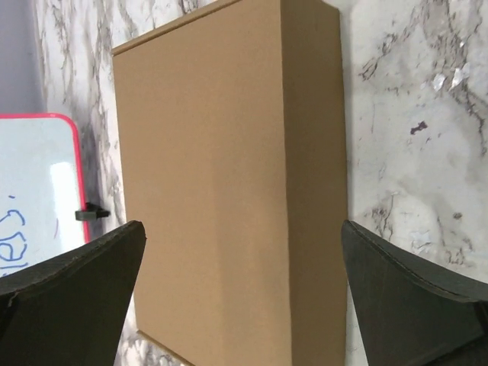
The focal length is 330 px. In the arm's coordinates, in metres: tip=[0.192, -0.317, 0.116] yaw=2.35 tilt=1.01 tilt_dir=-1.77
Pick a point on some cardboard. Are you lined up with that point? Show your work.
Cardboard: pixel (231, 91)
Where the gripper would land if lowered straight down: (303, 214)
Gap right in the image ≈ -0.041 m
Gap up in the image ≈ 0.071 m
Image right, in the arm's axes = (cos(yaw), sin(yaw)) = (cos(2.35), sin(2.35)) = (-0.703, 0.711)
Image up, in the arm's axes = (-sin(yaw), cos(yaw)) = (-0.711, -0.703)
Move = gap right × image right + gap up × image up = -0.041 × (-0.703, 0.711) + 0.071 × (-0.711, -0.703) = (-0.022, -0.079) m
New position = tip + move = (0.192, -0.317) + (-0.022, -0.079) = (0.170, -0.396) m
Length of the move = √((-0.022)² + (-0.079)²) = 0.082 m
Lined up (within 0.02 m)? 0.082 ≥ 0.02, so no
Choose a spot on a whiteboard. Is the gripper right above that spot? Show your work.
Whiteboard: pixel (6, 167)
Where the gripper would land if lowered straight down: (303, 214)
Gap right in the image ≈ -0.425 m
Gap up in the image ≈ 0.021 m
Image right, in the arm's axes = (cos(yaw), sin(yaw)) = (cos(2.35), sin(2.35)) = (-0.703, 0.711)
Image up, in the arm's axes = (-sin(yaw), cos(yaw)) = (-0.711, -0.703)
Move = gap right × image right + gap up × image up = -0.425 × (-0.703, 0.711) + 0.021 × (-0.711, -0.703) = (0.284, -0.317) m
New position = tip + move = (0.192, -0.317) + (0.284, -0.317) = (0.476, -0.634) m
Length of the move = √(0.284² + (-0.317)²) = 0.426 m
Lined up (within 0.02 m)? 0.426 ≥ 0.02, so no
